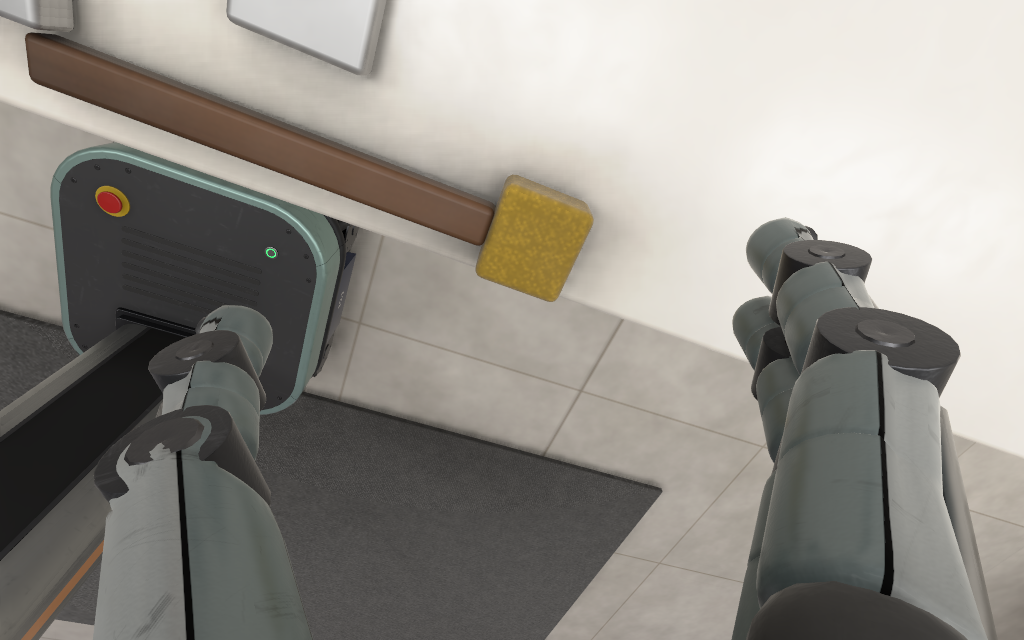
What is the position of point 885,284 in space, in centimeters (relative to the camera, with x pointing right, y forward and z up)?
(19.4, 23.6, 1.8)

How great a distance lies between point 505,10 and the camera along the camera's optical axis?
0.570 feet

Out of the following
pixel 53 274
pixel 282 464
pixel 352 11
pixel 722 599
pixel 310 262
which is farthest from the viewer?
pixel 722 599

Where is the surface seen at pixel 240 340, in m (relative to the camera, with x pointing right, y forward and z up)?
(-0.064, 0.108, -0.005)

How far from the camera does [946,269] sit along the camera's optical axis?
0.233 metres

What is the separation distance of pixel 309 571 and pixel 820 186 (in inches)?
71.89

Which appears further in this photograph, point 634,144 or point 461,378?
point 461,378

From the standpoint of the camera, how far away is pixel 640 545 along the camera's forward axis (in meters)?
1.563

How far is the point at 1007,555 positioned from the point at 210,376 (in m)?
2.564

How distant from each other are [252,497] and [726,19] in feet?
0.715

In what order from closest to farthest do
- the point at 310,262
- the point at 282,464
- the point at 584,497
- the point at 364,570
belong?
1. the point at 310,262
2. the point at 282,464
3. the point at 584,497
4. the point at 364,570

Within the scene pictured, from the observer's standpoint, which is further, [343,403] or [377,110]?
[343,403]

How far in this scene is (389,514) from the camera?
1418mm

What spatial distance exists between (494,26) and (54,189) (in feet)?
2.847

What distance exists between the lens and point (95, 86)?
16.9 centimetres

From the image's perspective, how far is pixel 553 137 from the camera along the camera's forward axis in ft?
0.645

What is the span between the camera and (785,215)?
0.710ft

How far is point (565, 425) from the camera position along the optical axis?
4.218 ft

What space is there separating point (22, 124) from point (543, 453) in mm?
1368

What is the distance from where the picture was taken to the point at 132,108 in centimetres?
17.2

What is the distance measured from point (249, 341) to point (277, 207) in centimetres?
69.9

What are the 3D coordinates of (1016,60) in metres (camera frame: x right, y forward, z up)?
(0.207, 0.187, 0.107)

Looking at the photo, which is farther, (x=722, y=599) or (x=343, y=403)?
(x=722, y=599)
